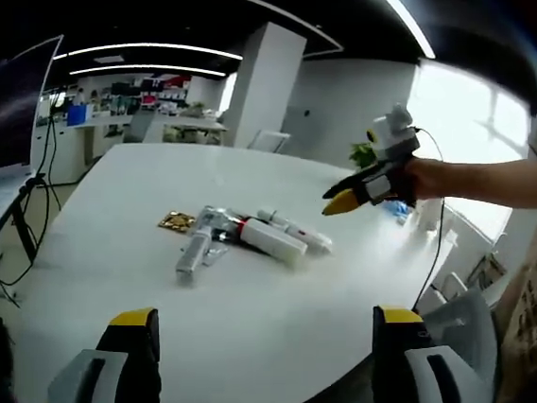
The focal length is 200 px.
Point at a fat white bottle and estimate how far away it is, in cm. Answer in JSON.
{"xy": [272, 239], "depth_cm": 34.6}
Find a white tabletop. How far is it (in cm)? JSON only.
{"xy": [250, 305], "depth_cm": 25.9}
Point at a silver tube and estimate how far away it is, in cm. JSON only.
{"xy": [191, 254], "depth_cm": 27.2}
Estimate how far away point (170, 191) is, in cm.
48.2
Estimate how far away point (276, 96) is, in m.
2.466
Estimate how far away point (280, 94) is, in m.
2.454
